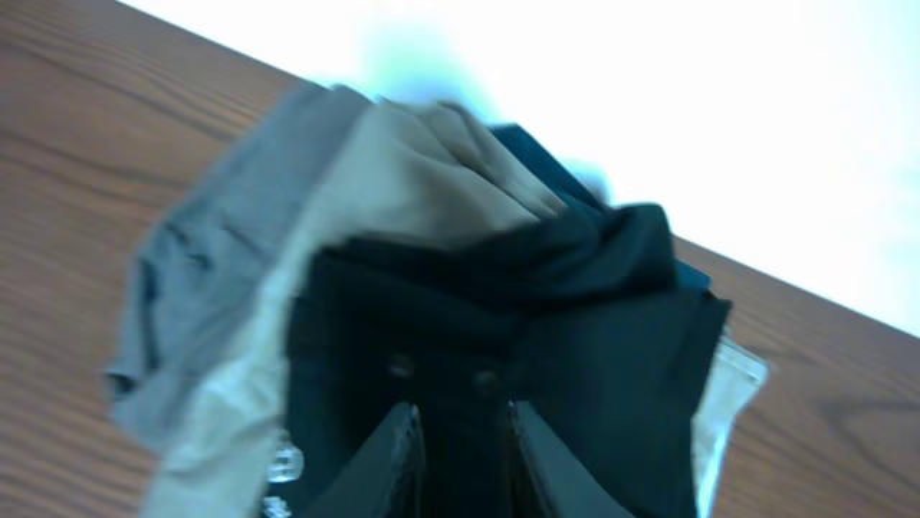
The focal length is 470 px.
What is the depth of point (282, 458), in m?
0.212
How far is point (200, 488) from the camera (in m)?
0.223
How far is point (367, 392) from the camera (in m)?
0.208
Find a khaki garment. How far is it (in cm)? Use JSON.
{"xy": [423, 184], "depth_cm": 25.3}
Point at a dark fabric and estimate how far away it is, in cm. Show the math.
Pixel: (551, 318)
Endpoints: (291, 361), (710, 361)
Apparent size = 710 − 291 = 419 px
Actual size ≈ 19.8 cm
Distance = focal length × actual size ÷ apparent size = 470 × 19.8 ÷ 419 = 22.2 cm
